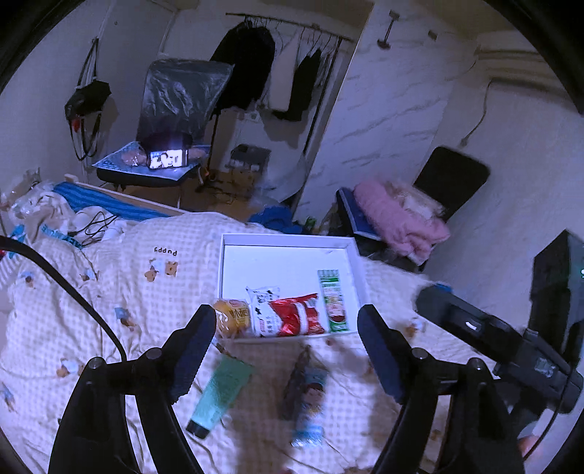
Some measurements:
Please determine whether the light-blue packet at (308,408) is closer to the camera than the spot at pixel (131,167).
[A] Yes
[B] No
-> [A] Yes
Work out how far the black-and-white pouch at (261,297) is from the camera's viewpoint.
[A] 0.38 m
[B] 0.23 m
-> [A] 0.38 m
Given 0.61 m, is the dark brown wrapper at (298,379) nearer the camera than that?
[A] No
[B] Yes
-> [B] Yes
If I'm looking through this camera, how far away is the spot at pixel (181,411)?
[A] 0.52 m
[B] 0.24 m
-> [B] 0.24 m
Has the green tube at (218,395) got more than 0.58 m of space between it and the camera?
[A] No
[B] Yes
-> [A] No
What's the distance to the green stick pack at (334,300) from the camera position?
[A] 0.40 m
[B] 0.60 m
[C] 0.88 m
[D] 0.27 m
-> [A] 0.40 m
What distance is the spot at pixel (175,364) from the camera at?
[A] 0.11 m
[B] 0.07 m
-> [B] 0.07 m
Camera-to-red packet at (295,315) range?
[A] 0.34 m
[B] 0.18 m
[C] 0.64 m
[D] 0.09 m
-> [A] 0.34 m
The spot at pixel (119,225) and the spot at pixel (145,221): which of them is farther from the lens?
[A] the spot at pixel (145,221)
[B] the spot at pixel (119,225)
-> [B] the spot at pixel (119,225)
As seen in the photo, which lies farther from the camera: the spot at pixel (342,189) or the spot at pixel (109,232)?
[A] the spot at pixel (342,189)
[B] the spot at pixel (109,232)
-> [A] the spot at pixel (342,189)
